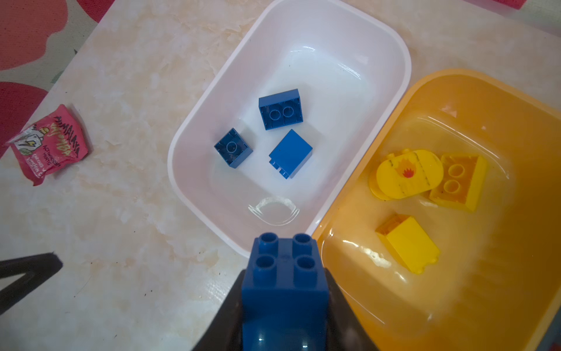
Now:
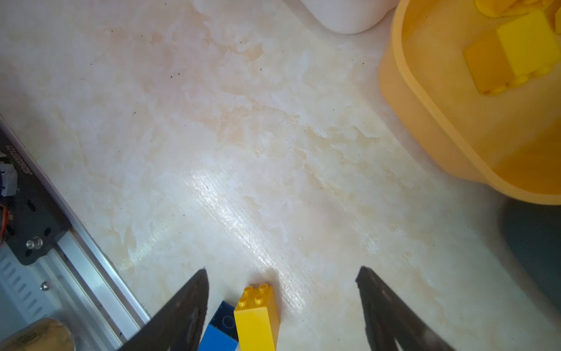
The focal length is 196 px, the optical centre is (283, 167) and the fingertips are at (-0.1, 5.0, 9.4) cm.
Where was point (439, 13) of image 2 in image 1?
[348, 203]
